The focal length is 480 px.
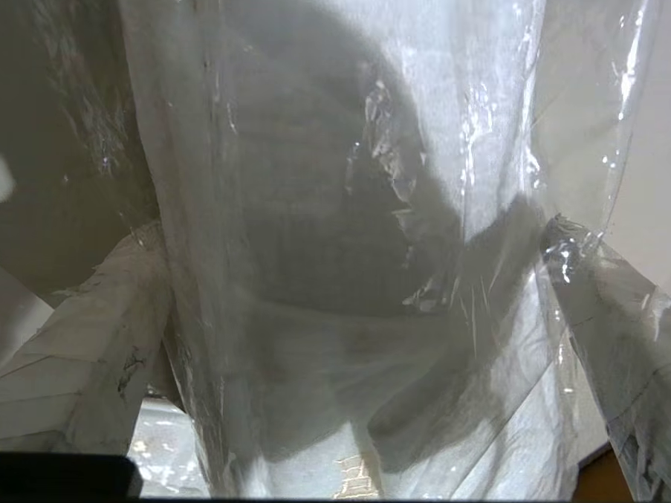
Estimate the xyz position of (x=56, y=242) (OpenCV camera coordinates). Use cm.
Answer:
(-16.1, -0.5, 27.2)

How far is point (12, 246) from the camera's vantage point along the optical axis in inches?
10.54

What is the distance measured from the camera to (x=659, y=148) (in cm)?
34.6

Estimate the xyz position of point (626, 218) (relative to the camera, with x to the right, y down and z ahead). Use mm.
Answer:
(225, -25, 376)

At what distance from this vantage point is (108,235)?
27.0cm

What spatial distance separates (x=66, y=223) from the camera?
0.267 m

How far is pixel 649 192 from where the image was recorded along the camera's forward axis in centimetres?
36.7

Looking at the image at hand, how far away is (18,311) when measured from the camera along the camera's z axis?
0.286 m

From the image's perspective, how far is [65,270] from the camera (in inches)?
11.08

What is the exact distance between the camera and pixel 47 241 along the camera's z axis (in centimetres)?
27.1

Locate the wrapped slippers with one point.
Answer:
(330,174)
